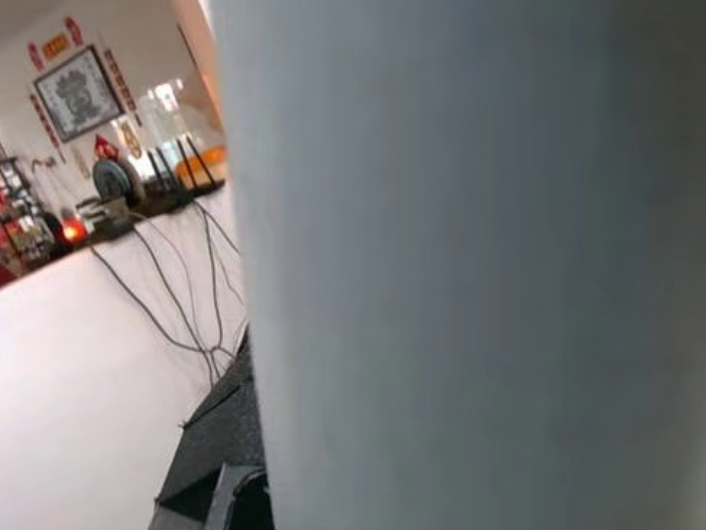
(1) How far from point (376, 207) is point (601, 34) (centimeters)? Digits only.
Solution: 2.1
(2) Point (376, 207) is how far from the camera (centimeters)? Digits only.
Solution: 4.7
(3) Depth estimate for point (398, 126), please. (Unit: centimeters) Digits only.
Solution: 4.4
